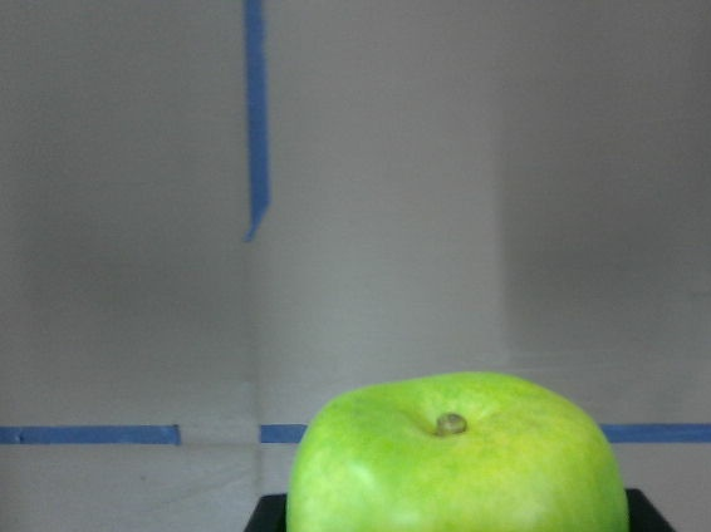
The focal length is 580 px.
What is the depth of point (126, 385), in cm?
30.3
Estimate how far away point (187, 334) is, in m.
0.30
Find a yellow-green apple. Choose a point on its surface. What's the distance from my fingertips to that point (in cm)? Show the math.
Where the fingertips would meet: at (447, 511), depth ≈ 16.0 cm
Yellow-green apple: at (459, 491), depth ≈ 13.0 cm
Forward = object depth - fingertip depth = 13.0 - 16.0 = -3.0 cm
Right of the fingertips ≈ 0.0 cm
Down from the fingertips ≈ -1.5 cm
Total distance = √(forward² + right² + down²) = √((-3.0)² + 0.0² + (-1.5)²) = 3.4 cm
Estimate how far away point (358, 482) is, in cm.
13.4
